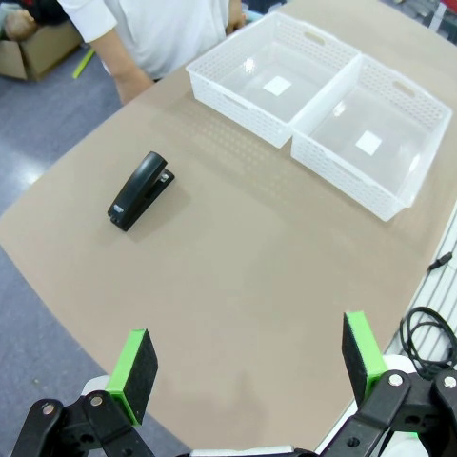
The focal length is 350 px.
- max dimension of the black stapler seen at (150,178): 12 cm
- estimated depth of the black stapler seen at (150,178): 49 cm
